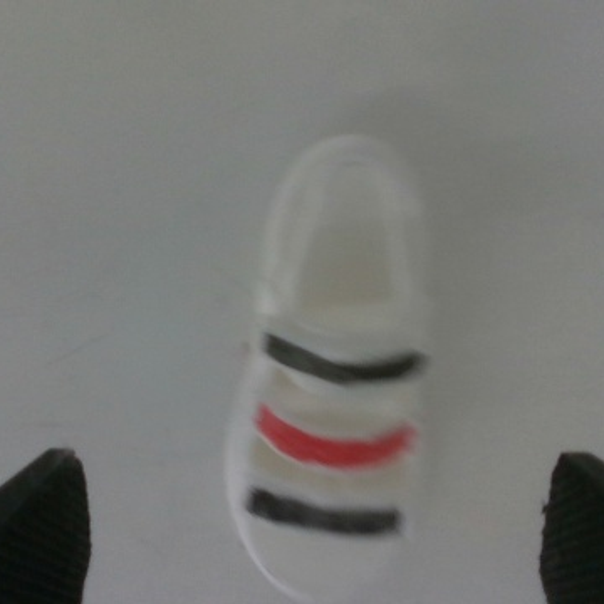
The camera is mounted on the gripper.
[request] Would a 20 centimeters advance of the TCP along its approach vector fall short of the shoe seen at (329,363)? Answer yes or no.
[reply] No
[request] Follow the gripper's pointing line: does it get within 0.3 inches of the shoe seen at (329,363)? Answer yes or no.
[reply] No
